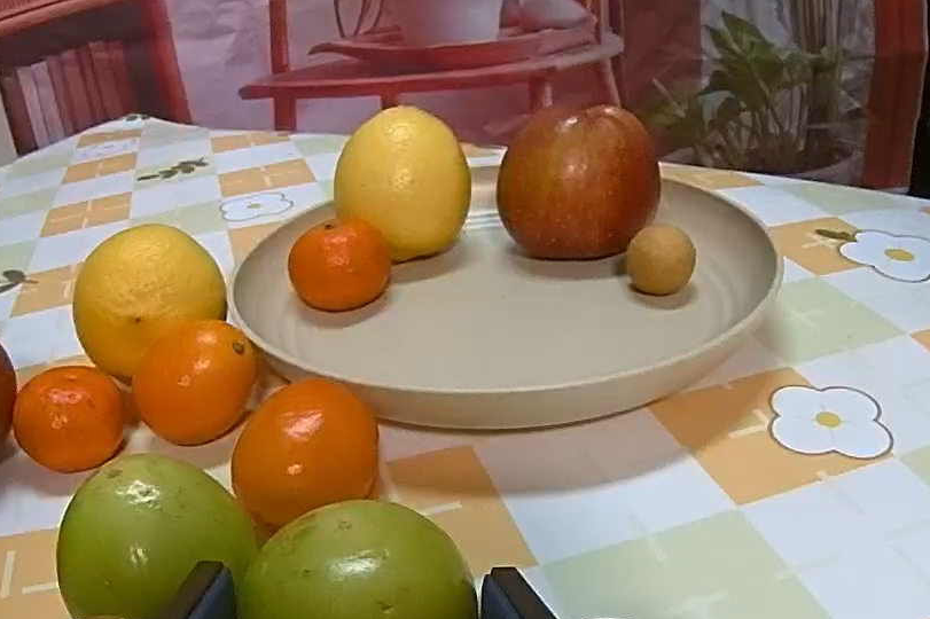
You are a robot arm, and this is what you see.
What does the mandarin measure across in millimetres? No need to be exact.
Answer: A grasp on the mandarin requires a jaw opening of about 38 mm.
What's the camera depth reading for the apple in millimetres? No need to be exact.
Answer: Looking through the camera, the apple is about 306 mm away.
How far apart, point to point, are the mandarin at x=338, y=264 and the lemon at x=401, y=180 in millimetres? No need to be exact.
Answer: From the mandarin to the lemon it is 46 mm.
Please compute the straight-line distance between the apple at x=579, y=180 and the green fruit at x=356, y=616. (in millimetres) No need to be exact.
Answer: The actual distance between the apple and the green fruit is close to 223 mm.
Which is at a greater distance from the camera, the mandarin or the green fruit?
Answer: Comparing the green fruit and the mandarin, the more distant object is the mandarin.
